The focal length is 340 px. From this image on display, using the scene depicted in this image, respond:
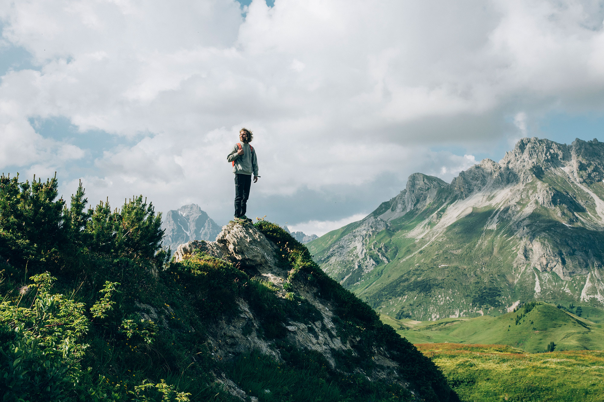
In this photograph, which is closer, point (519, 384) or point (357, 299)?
point (357, 299)

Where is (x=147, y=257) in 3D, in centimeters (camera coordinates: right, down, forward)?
(-609, 225, 1327)

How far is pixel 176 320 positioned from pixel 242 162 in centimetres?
1018

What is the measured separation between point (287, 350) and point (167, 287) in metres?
5.41

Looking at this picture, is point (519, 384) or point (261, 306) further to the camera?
point (519, 384)

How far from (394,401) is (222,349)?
7.73 meters

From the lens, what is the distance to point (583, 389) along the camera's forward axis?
987 inches

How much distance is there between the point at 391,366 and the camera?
17281 mm

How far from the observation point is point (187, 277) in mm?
13820

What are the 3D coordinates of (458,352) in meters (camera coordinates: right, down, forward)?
(17.99, 17.46, 38.53)

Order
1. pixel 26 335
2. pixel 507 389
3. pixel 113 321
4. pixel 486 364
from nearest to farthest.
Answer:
pixel 26 335 → pixel 113 321 → pixel 507 389 → pixel 486 364

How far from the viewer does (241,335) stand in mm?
12859

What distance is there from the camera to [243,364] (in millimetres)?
11406

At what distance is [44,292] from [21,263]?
131 inches

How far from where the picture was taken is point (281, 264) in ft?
66.2

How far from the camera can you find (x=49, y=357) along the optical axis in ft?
17.4

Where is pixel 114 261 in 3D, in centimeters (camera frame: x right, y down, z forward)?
(-624, 203, 1116)

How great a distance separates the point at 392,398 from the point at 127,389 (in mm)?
11320

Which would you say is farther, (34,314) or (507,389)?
(507,389)

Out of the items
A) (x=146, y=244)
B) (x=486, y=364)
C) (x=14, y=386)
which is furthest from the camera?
(x=486, y=364)

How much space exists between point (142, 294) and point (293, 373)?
19.5 ft

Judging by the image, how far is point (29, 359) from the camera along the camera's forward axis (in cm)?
491

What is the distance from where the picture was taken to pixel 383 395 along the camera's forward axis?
46.7 ft
